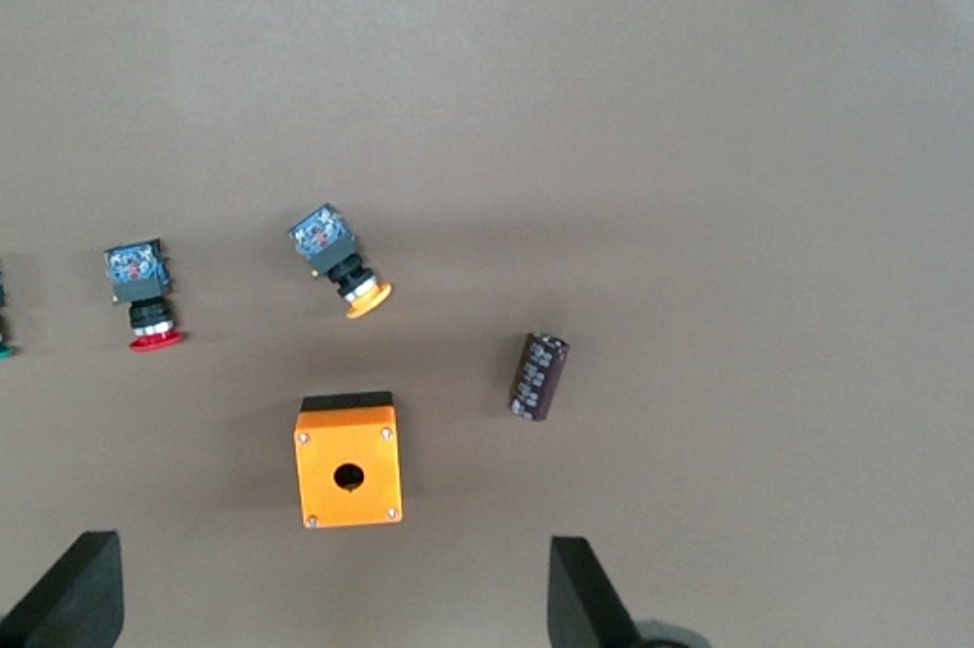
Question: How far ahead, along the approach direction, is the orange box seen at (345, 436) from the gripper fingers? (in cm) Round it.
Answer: About 34 cm, forward only.

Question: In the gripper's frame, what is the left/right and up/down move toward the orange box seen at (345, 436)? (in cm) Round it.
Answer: It's 2 cm left and 8 cm down in the gripper's frame.

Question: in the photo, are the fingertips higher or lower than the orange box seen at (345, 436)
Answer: The fingertips are lower in the photo.

